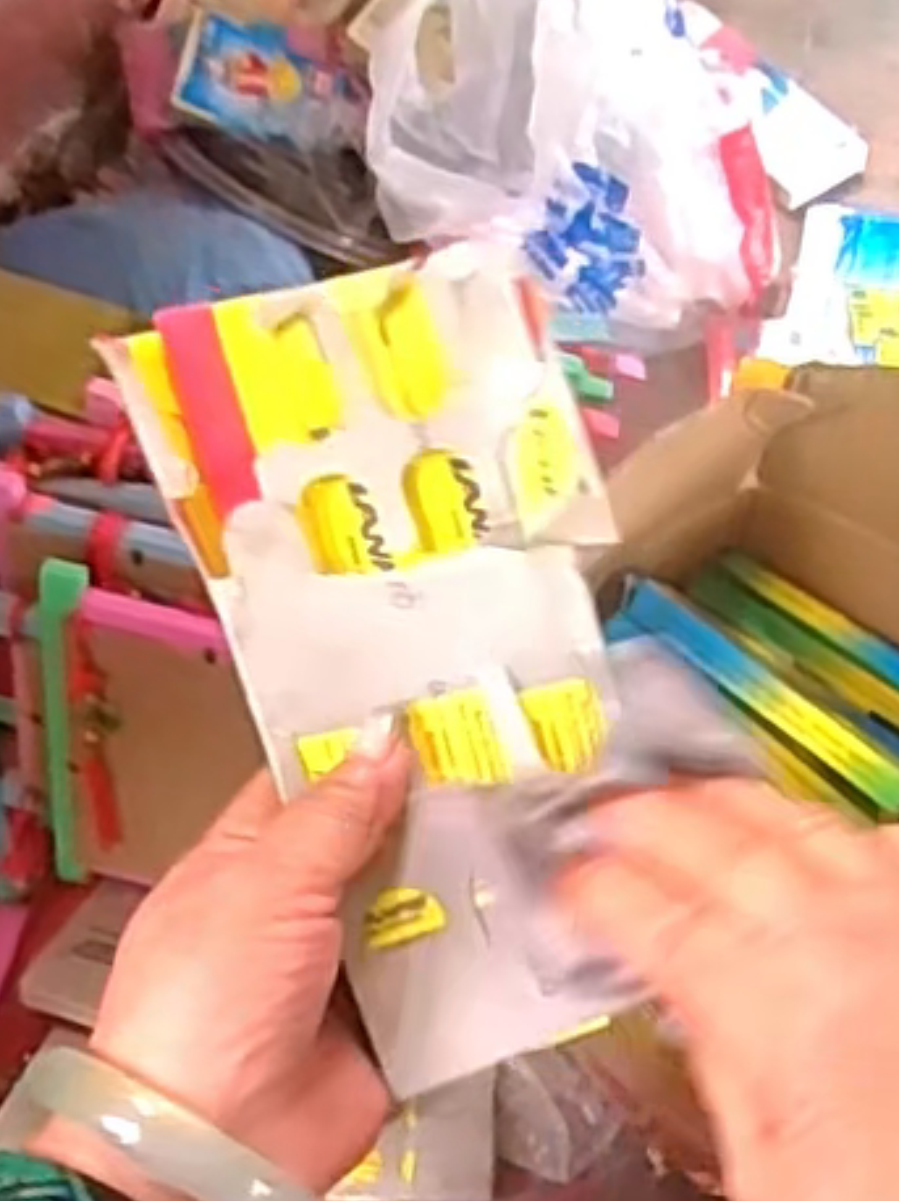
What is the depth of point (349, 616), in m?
0.36
